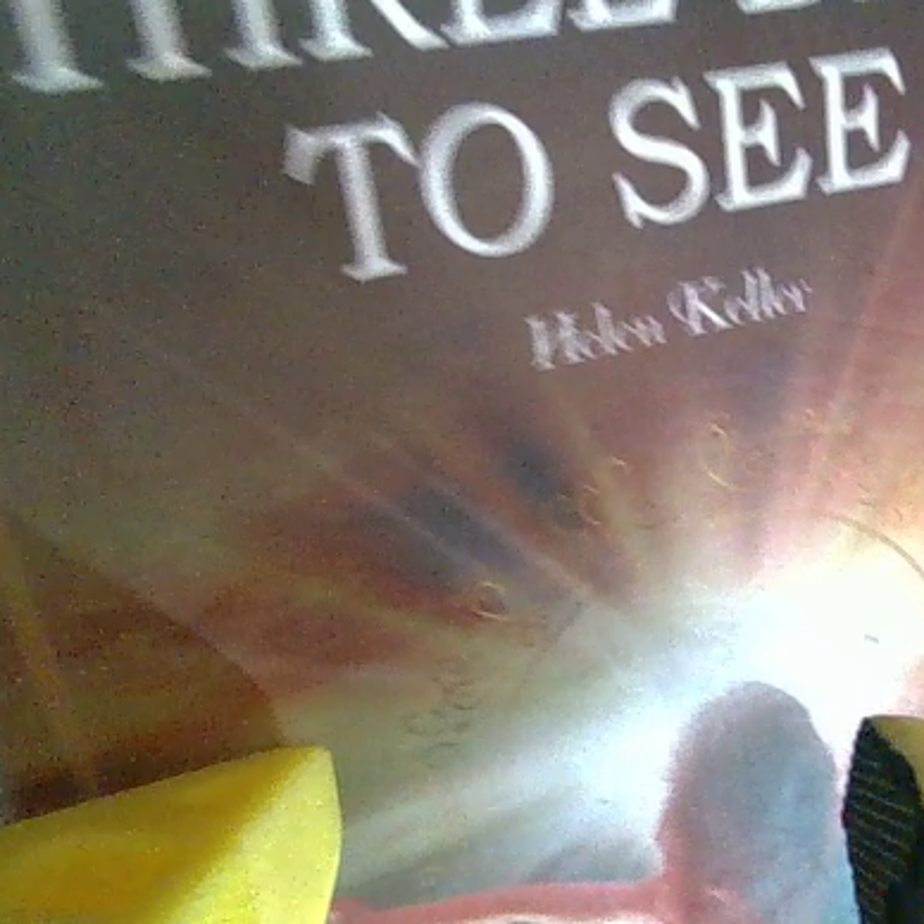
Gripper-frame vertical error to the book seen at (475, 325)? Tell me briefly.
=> Shift 4.0 cm up.
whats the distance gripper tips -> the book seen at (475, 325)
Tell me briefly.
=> About 4.6 cm from the book seen at (475, 325).
